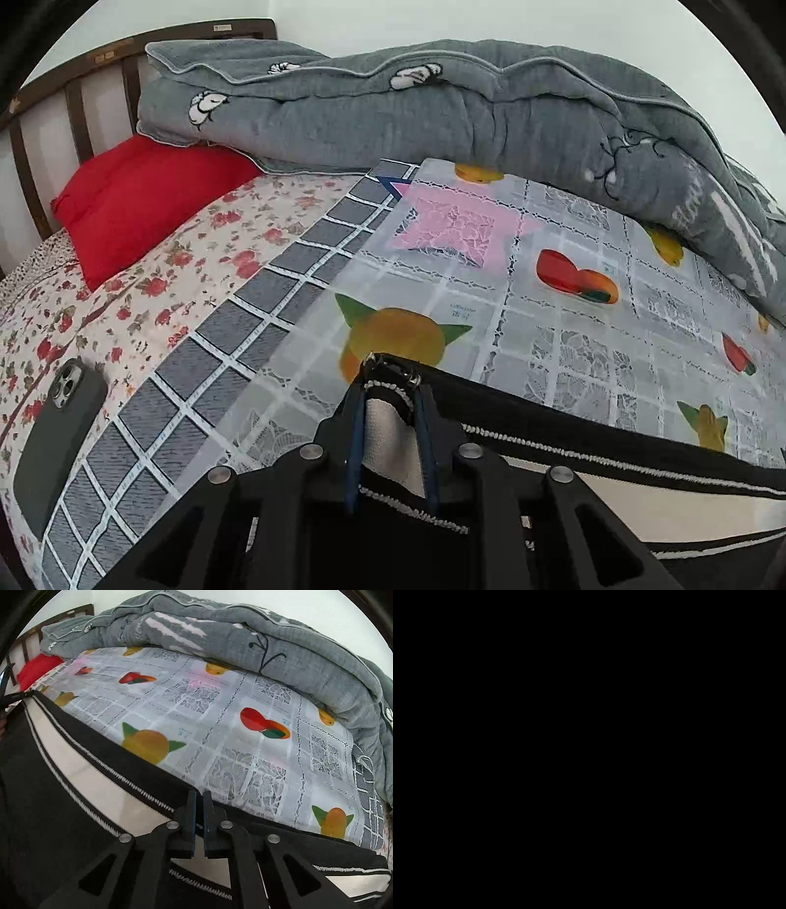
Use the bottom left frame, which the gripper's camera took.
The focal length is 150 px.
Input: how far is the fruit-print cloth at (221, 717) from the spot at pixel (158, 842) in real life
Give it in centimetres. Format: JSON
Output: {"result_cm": 17.2}
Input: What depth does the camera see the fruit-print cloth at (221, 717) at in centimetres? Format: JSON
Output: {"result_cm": 19.8}
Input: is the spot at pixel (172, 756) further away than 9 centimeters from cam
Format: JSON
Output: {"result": true}
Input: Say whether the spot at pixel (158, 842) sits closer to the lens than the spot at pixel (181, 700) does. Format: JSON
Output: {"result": true}
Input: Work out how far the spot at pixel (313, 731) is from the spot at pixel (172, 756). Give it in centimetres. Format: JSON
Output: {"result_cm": 24.0}
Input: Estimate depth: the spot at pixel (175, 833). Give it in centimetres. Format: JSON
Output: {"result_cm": 7.1}
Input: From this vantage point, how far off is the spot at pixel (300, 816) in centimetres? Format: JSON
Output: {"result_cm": 11.9}
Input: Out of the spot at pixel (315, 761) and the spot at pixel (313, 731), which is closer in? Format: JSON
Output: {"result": "spot at pixel (315, 761)"}
